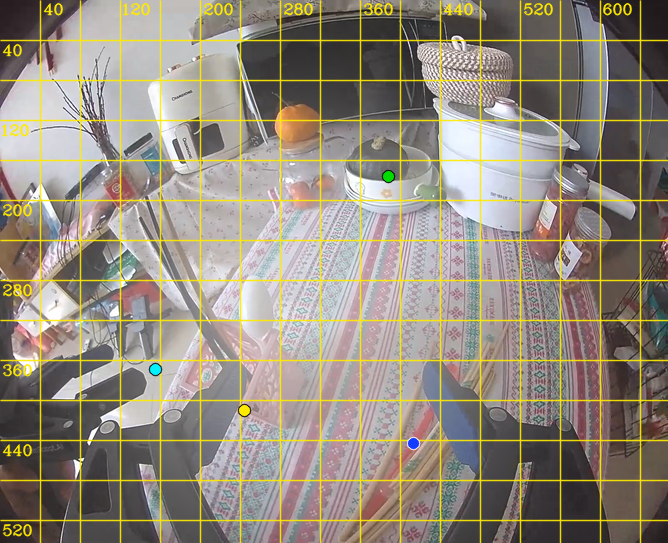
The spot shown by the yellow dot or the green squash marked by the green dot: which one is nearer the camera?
spot shown by the yellow dot

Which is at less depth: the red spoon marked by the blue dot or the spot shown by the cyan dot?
red spoon marked by the blue dot

